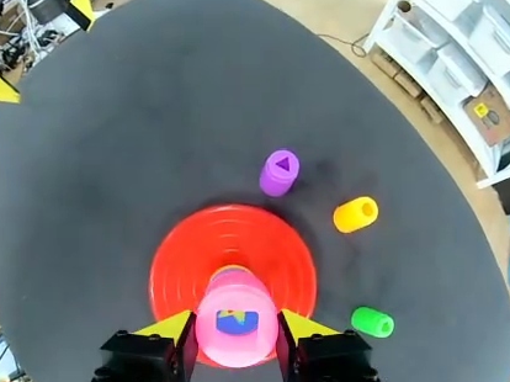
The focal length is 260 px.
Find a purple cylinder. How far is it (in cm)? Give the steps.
Pixel: (280, 169)
Edges: (263, 164), (293, 181)
Span in the image = √((293 − 263)² + (181 − 164)²) = 34 px
Actual span ≈ 3.2 cm
Distance = focal length × actual span ÷ span in the image = 260 × 3.2 ÷ 34 = 24.5 cm
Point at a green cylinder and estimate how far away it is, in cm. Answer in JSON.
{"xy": [371, 321], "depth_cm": 23.5}
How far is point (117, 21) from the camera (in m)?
0.326
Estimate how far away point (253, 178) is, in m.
0.287
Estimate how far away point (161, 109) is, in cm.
29.7
